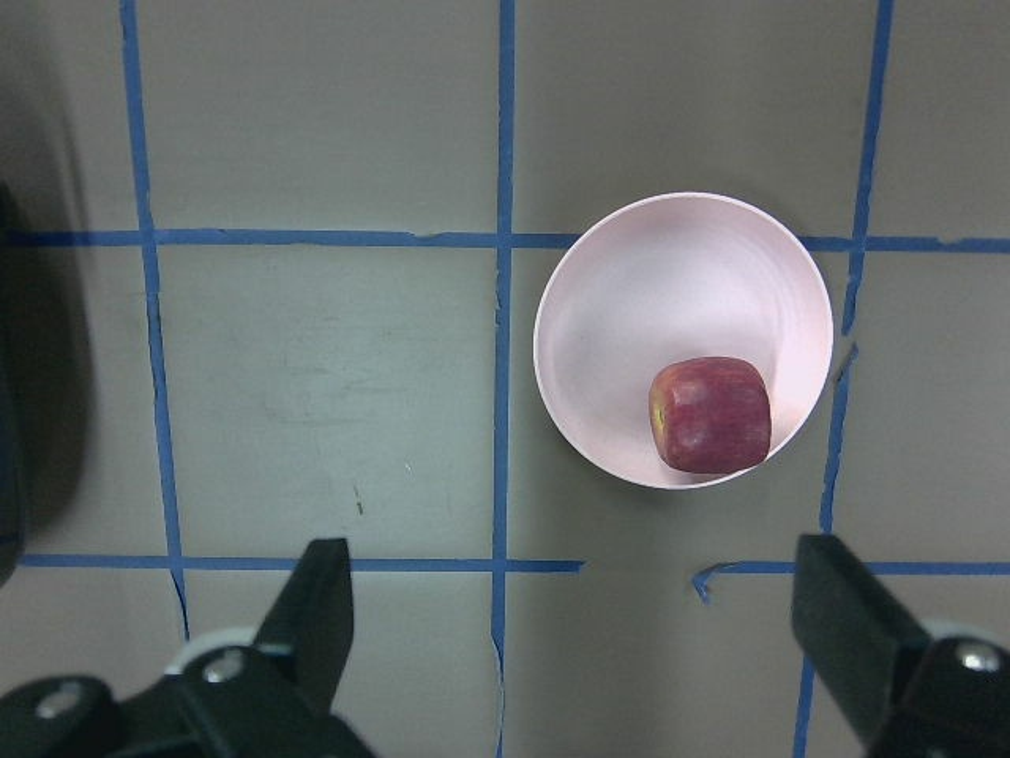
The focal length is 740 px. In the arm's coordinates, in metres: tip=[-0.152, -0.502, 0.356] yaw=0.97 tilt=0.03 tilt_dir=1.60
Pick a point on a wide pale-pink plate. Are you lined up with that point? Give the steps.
Wide pale-pink plate: pixel (663, 291)
Where the gripper would land: (535, 342)
Error right in the picture ≈ 0.087 m
Error up in the picture ≈ 0.028 m
Picture right, in the arm's axes = (cos(yaw), sin(yaw)) = (cos(0.97), sin(0.97)) = (0.565, 0.825)
Picture up, in the arm's axes = (-sin(yaw), cos(yaw)) = (-0.825, 0.565)
Move = error right × picture right + error up × picture up = 0.087 × (0.565, 0.825) + 0.028 × (-0.825, 0.565) = (0.026, 0.088) m
Goal = tip + move = (-0.152, -0.502) + (0.026, 0.088) = (-0.126, -0.414) m
Distance to move = √(0.026² + 0.088²) = 0.092 m
Lined up (within 0.02 m)? 0.092 ≥ 0.02, so no
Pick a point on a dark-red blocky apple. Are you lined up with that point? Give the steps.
Dark-red blocky apple: pixel (710, 414)
Where the gripper would land: (535, 342)
Error right in the picture ≈ 0.103 m
Error up in the picture ≈ -0.039 m
Picture right, in the arm's axes = (cos(yaw), sin(yaw)) = (cos(0.97), sin(0.97)) = (0.565, 0.825)
Picture up, in the arm's axes = (-sin(yaw), cos(yaw)) = (-0.825, 0.565)
Move = error right × picture right + error up × picture up = 0.103 × (0.565, 0.825) + (-0.039) × (-0.825, 0.565) = (0.090, 0.063) m
Goal = tip + move = (-0.152, -0.502) + (0.090, 0.063) = (-0.062, -0.439) m
Distance to move = √(0.090² + 0.063²) = 0.110 m
Lined up (within 0.02 m)? 0.110 ≥ 0.02, so no
